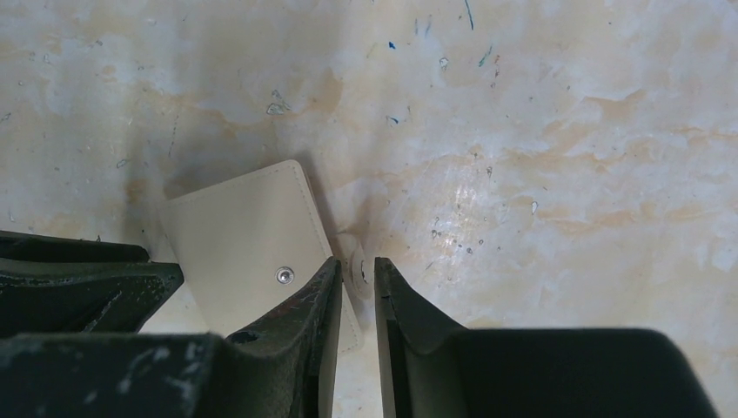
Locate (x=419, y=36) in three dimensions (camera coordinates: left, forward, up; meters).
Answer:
(-0.024, 0.176, 0.082)

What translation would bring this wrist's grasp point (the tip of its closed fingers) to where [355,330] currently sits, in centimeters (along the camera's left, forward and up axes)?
(0.4, 6.0, -4.6)

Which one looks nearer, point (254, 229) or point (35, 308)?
point (35, 308)

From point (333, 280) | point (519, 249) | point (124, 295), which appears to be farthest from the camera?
point (519, 249)

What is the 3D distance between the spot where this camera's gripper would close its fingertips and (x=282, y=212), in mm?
66

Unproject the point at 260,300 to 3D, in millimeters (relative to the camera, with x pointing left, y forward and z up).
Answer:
(60, 208, -49)

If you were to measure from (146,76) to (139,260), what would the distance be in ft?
0.31

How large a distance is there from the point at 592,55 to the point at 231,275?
0.21m

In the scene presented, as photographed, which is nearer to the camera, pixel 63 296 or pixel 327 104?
pixel 63 296

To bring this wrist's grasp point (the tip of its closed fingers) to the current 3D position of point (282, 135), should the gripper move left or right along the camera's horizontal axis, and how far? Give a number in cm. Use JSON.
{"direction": "left", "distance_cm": 3.9}

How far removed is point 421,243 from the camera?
0.20 metres

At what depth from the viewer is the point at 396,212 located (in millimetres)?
195

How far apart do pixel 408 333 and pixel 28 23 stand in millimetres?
232

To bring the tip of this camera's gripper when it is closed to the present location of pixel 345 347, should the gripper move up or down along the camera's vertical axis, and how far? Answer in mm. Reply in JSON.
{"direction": "down", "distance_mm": 56}

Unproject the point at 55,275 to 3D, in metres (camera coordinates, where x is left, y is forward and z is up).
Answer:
(0.109, 0.128, -0.022)

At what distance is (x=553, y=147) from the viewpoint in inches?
7.29

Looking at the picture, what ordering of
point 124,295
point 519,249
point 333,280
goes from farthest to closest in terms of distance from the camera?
point 519,249, point 124,295, point 333,280

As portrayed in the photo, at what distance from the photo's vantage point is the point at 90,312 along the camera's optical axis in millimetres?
147

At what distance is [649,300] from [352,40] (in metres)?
0.21

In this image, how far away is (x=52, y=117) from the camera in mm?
189

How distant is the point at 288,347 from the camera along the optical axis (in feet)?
0.21

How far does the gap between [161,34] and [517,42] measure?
0.17 metres

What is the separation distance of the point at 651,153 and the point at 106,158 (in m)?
0.28

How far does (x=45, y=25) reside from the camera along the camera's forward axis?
0.18 meters

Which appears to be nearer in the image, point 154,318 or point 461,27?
point 461,27

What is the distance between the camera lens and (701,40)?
0.17 meters

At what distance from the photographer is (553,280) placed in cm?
20.1
